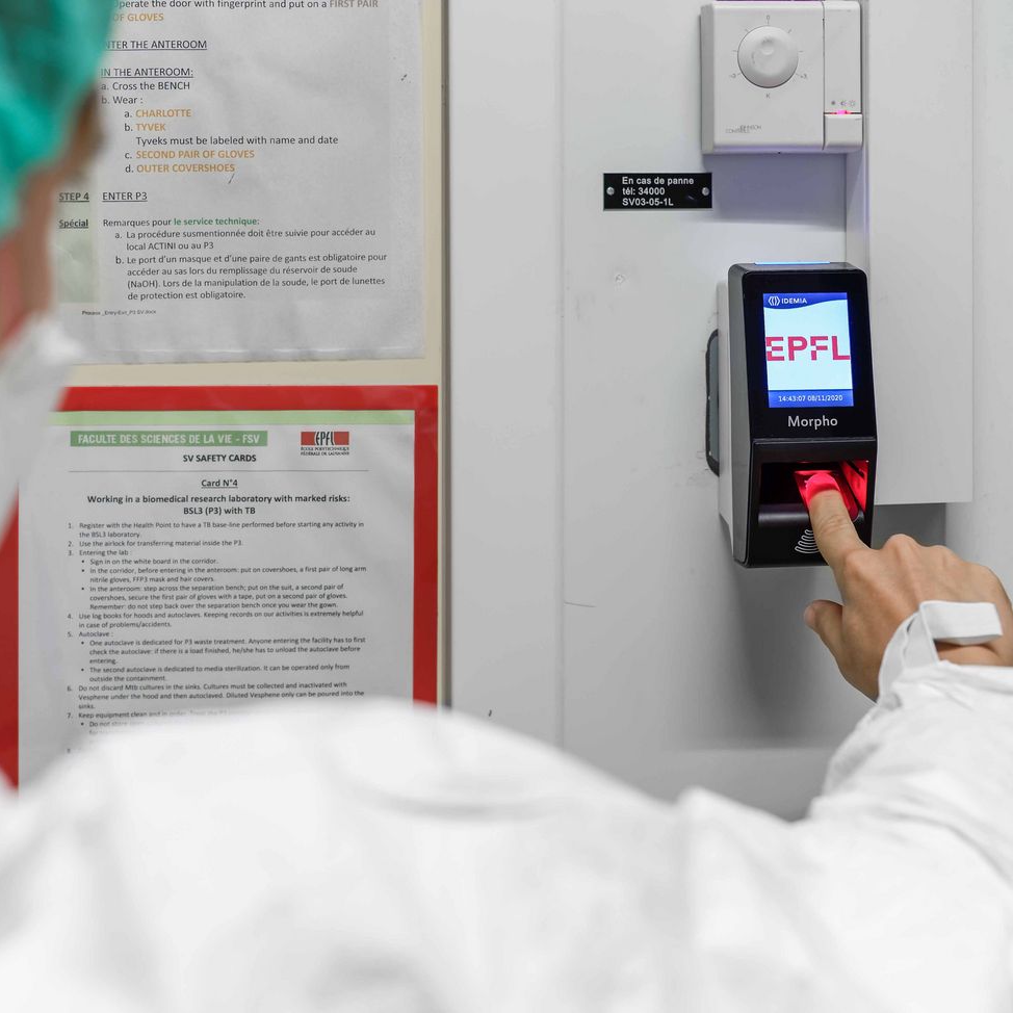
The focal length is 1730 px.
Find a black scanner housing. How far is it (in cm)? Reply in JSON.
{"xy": [793, 429], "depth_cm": 91.7}
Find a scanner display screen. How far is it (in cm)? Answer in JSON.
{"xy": [807, 349], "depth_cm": 92.3}
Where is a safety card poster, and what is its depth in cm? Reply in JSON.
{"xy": [215, 561], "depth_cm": 99.0}
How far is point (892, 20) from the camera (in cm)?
95.1
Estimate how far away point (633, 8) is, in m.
0.961
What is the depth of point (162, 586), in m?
0.991
